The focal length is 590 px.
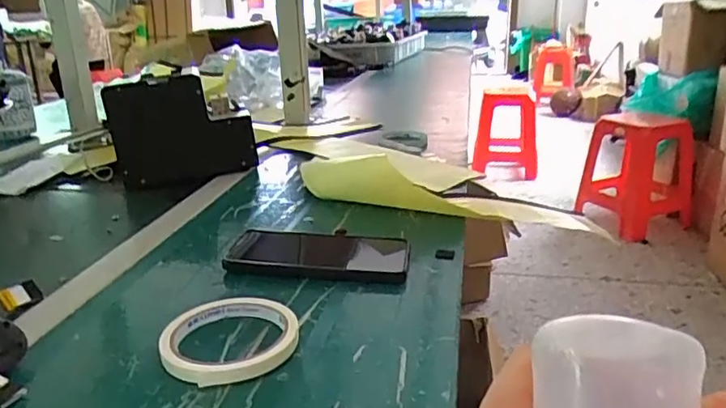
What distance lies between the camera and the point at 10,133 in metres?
1.184

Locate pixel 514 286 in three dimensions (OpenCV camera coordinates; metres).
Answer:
(0.550, 0.302, 2.133)

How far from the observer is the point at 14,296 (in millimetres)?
496

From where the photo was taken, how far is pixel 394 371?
0.394m

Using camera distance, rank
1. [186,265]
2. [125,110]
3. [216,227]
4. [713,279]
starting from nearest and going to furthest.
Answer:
[186,265] → [216,227] → [125,110] → [713,279]

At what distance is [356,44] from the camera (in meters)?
2.457

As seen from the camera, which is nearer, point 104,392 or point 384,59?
point 104,392

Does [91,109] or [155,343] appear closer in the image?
[155,343]

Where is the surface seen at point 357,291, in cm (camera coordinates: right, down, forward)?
(-0.5, 7.5, 50.6)

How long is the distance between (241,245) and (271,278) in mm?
72

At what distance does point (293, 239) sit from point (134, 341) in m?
0.205

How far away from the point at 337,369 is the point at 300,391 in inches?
1.32

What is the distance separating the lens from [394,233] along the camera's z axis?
2.110ft

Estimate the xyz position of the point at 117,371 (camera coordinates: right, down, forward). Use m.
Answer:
(-0.166, 0.113, 0.397)

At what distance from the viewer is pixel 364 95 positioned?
1829 mm

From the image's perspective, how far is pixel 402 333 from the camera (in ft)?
1.431

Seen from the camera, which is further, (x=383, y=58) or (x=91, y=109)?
(x=383, y=58)

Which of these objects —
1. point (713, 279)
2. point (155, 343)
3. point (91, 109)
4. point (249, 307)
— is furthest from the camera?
point (713, 279)

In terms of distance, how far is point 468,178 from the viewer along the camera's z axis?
818 mm

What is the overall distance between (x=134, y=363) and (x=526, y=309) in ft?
5.807

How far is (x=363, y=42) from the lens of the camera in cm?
252.1

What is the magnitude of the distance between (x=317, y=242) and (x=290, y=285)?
9.4 cm

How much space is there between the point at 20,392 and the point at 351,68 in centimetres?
192.8
